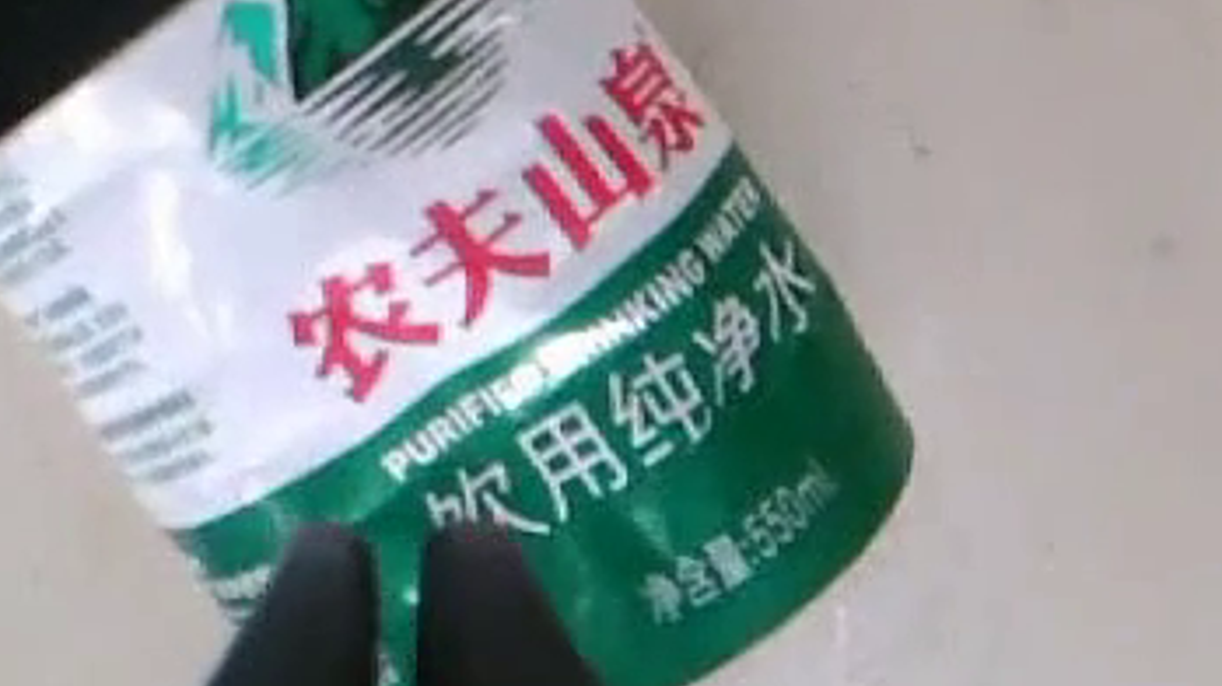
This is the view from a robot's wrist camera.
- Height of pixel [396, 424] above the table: 45 millimetres.
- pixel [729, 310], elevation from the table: 36 millimetres.
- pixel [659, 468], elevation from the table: 42 millimetres.
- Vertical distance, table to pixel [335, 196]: 46 millimetres.
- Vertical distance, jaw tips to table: 96 millimetres.
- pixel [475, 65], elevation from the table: 40 millimetres.
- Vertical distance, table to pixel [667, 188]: 35 millimetres.
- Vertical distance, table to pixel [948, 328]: 0 millimetres.
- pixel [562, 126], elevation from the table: 39 millimetres.
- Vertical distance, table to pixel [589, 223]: 40 millimetres.
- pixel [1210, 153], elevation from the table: 0 millimetres.
